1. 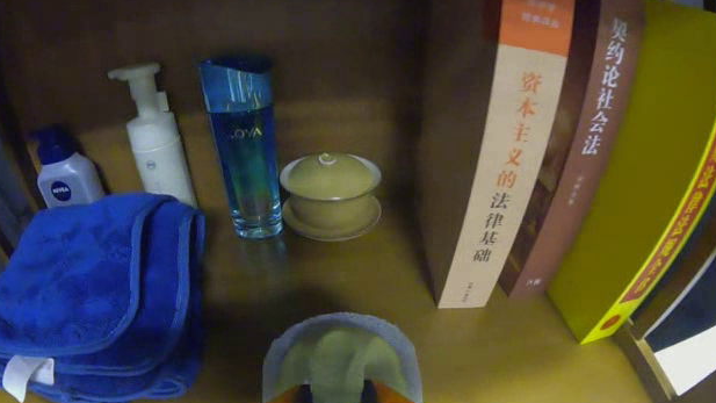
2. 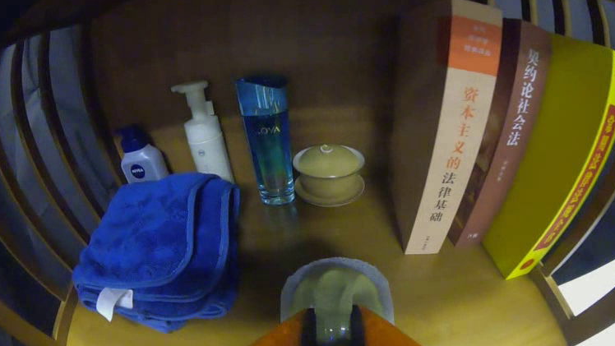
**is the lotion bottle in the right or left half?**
left

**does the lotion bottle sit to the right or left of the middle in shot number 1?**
left

